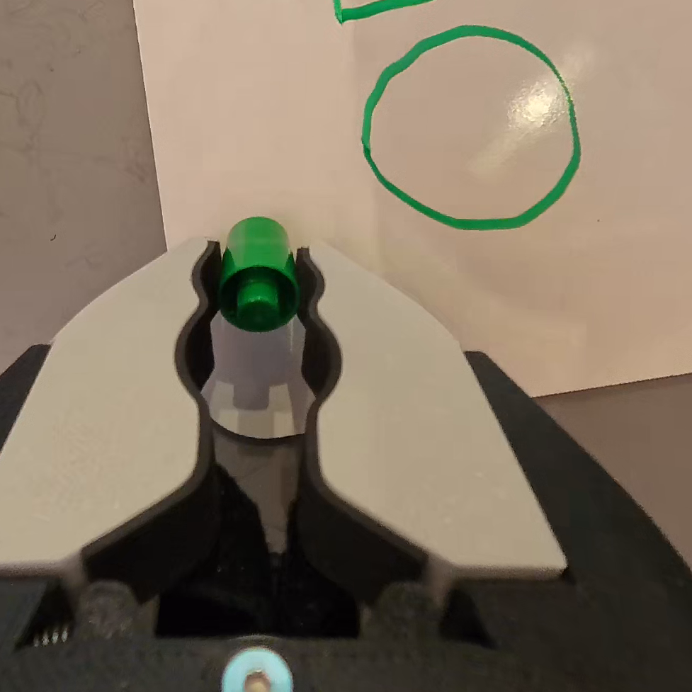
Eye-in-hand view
Q1. At what distance from the camera does the green circle at (472, 127) appear?
A1. ~15.5 centimeters

Q2. At what distance from the camera does the green marker cap at (256, 281) appear?
A2. ~11.7 centimeters

Q3. At what distance from the camera does the spot at pixel (62, 663) appear?
A3. ~5.0 centimeters

Q4. At what distance from the camera does the spot at pixel (349, 307) appear?
A4. ~10.3 centimeters

Q5. At what distance from the camera does the spot at pixel (353, 186) appear?
A5. ~14.9 centimeters

Q6. At what distance from the camera does the spot at pixel (329, 102) appear?
A6. ~14.7 centimeters

Q7. Quick check: how far is the green marker cap at (256, 281) from the green circle at (472, 127)?
A7. ~7.9 centimeters

Q8. how much farther is the spot at pixel (54, 119) compared to the spot at pixel (345, 320)
A8. ~3.2 centimeters

